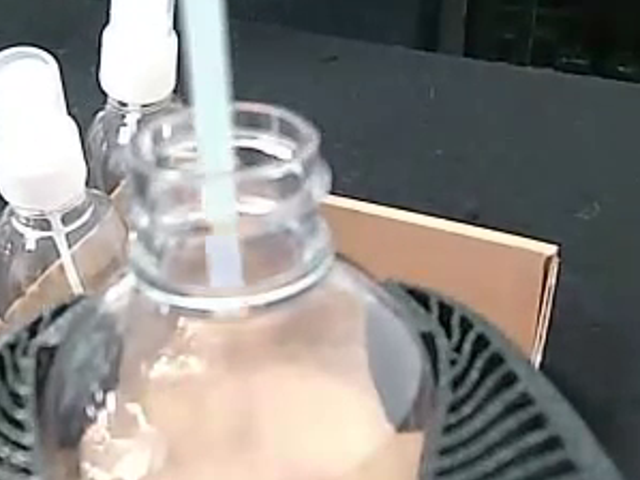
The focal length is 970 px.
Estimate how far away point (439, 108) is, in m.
0.426
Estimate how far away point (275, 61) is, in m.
0.459
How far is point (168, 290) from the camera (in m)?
0.105
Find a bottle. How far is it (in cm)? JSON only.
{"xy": [234, 423], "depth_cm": 10.2}
